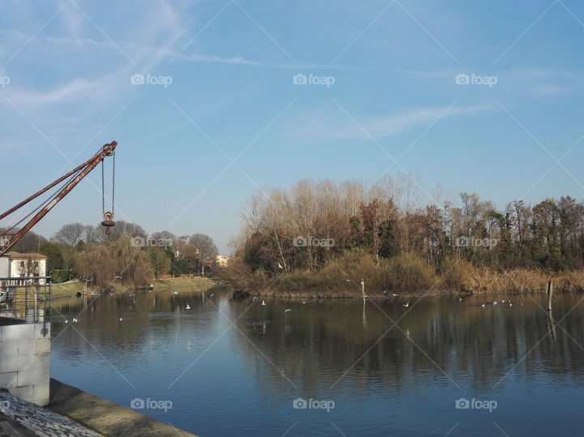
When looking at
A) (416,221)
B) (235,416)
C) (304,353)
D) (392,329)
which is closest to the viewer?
(235,416)

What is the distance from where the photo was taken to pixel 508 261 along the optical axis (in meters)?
60.9

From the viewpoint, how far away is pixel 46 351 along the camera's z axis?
1349 cm

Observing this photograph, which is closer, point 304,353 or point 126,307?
point 304,353

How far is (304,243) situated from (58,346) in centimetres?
3385

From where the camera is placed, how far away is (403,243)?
187ft

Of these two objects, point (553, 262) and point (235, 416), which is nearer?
point (235, 416)

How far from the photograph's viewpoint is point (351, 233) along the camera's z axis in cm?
5760

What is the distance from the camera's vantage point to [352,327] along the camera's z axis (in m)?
32.8

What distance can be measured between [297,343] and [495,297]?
29252 millimetres

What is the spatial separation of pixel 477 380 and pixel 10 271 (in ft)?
197

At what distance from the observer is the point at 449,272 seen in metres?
55.6

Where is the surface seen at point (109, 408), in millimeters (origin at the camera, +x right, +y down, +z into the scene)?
(-4611, 4798, 14830)

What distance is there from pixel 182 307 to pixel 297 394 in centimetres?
3262

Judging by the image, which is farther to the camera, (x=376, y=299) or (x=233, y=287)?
(x=233, y=287)

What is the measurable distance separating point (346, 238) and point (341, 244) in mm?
856

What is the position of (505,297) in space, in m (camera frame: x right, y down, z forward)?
(18.17, 6.77, 49.62)

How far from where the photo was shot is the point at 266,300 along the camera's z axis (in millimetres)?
55277

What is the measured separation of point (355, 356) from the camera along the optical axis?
23.6 m

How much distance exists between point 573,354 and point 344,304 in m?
26.3

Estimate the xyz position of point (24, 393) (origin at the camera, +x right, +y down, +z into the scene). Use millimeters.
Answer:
(-6001, 3942, 13220)

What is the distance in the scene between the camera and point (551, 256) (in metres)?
61.5

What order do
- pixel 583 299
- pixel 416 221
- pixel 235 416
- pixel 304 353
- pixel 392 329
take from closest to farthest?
pixel 235 416, pixel 304 353, pixel 392 329, pixel 583 299, pixel 416 221
